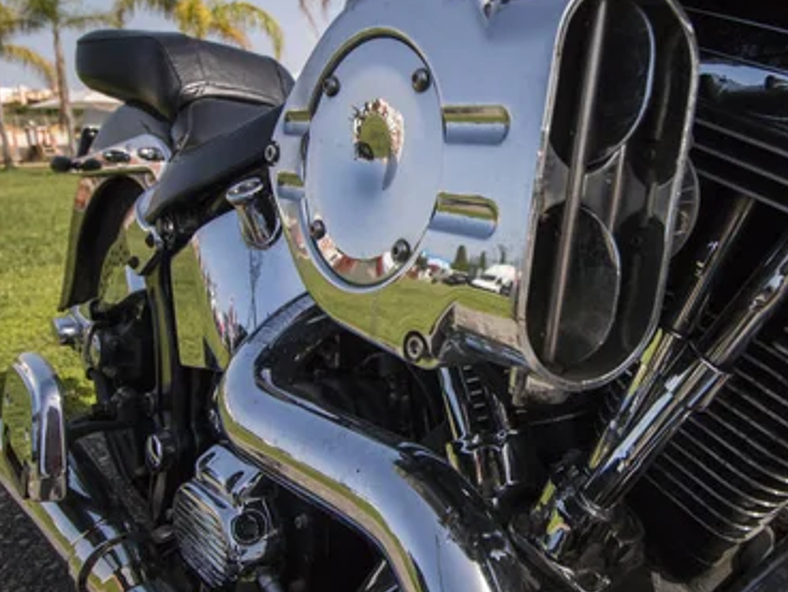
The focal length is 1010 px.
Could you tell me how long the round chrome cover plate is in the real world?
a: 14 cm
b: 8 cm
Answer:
a: 14 cm
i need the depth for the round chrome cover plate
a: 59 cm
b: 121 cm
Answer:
a: 59 cm
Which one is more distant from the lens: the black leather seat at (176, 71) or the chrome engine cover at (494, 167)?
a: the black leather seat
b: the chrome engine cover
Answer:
a: the black leather seat
